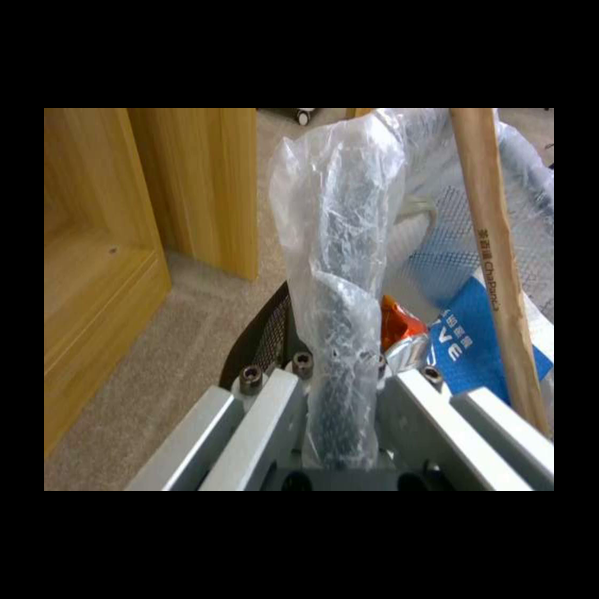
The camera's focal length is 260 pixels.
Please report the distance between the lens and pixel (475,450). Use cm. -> About 6.3 centimeters
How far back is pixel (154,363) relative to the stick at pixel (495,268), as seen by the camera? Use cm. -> About 35.7 centimeters
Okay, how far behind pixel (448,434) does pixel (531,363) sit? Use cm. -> About 6.9 centimeters
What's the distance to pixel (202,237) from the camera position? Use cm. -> About 60.1 centimeters
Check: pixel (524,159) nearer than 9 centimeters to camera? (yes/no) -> No
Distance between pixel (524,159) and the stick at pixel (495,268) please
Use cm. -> About 4.6 centimeters
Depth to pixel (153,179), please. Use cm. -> About 55.5 centimeters
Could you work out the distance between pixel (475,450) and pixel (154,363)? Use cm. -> About 52.8 centimeters
